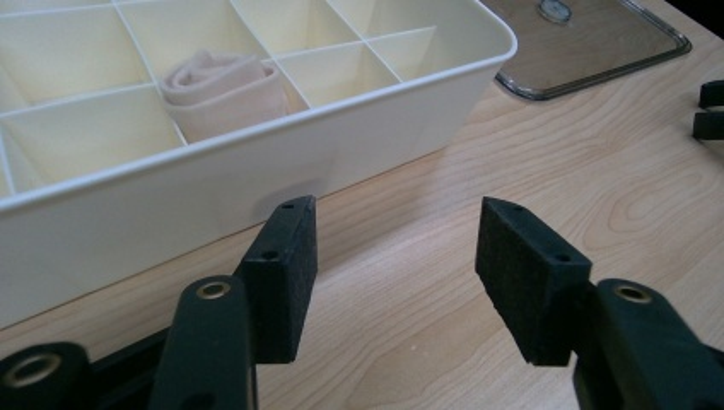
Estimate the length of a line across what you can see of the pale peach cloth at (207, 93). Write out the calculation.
Real span ≈ 4.7 cm
Opposite edges: (165, 106), (277, 73)
Span in the image = √((277 - 165)² + (106 - 73)²) = 117 px
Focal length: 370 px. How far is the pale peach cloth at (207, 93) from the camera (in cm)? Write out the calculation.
Distance from the camera = focal length × real span / span in the image = 370 × 4.7 / 117 = 14.9 cm
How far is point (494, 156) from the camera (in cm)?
25.7
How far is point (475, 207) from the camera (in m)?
0.229
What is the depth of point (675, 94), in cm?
35.7
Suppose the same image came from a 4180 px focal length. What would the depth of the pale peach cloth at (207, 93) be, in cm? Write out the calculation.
Distance from the camera = focal length × real span / span in the image = 4180 × 4.7 / 117 = 167.9 cm
